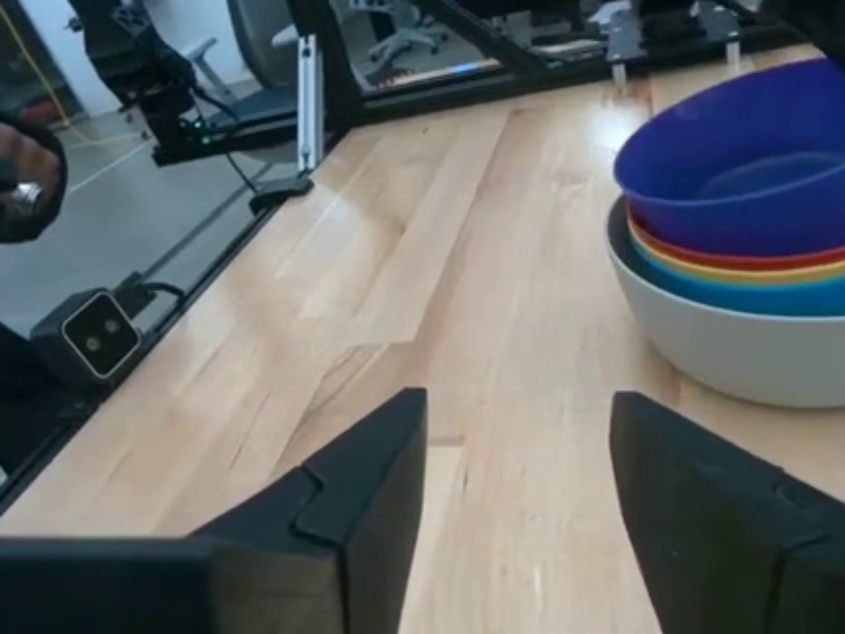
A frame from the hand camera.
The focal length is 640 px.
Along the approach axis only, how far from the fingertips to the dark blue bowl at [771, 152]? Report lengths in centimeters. ~21.6 cm.
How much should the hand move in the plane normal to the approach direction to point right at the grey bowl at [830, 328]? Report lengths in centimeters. 11.3 cm to the right, 2.9 cm down.
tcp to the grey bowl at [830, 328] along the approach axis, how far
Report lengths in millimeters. ~106 mm.
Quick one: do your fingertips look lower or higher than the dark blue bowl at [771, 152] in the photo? Lower.
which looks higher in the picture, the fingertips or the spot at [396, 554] The fingertips.
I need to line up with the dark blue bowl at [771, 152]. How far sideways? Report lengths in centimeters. 13.4 cm to the right.
